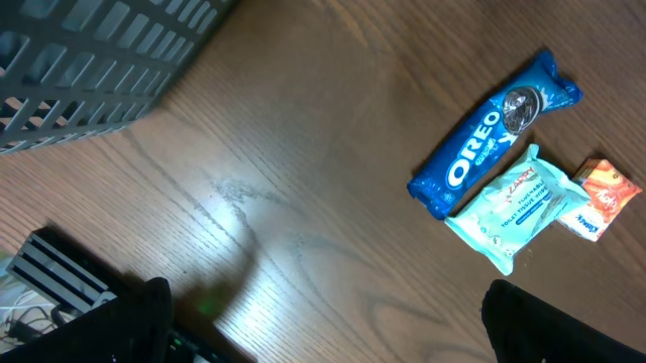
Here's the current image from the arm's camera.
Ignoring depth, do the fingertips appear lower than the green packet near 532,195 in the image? Yes.
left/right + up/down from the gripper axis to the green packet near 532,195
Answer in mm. Right by 205 mm, then down by 81 mm.
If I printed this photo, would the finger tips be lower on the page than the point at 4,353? No.
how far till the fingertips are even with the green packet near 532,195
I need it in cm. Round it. 21 cm.
